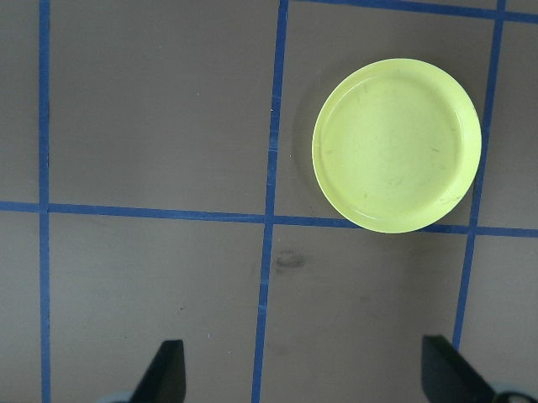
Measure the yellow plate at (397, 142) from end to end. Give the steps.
Actual span ≈ 18.5 cm
Endpoints: (396, 59), (396, 232)
Span in the image = 232 - 59 = 173 px
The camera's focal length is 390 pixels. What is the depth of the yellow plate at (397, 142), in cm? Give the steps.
Distance = focal length · actual span / span in the image = 390 · 18.5 / 173 = 41.7 cm
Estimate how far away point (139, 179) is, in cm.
42.0
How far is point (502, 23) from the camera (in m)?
0.42
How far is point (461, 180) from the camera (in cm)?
43.2
